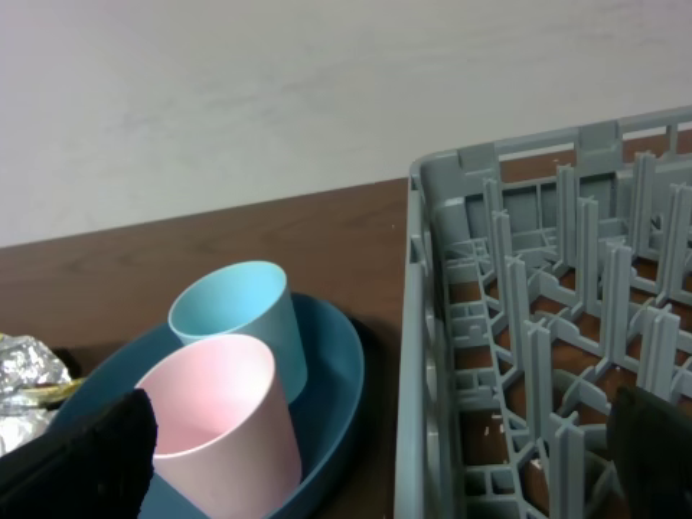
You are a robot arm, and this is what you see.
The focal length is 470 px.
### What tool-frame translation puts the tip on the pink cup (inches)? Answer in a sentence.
I'd say 2 inches to the left, 3 inches down and 3 inches forward.

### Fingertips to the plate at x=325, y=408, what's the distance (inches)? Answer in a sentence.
I'd put it at 9 inches.

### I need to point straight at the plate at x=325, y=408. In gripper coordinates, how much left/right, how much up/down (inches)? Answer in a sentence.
The in-plane displacement from the gripper axis to the plate at x=325, y=408 amounts to 1 inch to the left and 6 inches down.

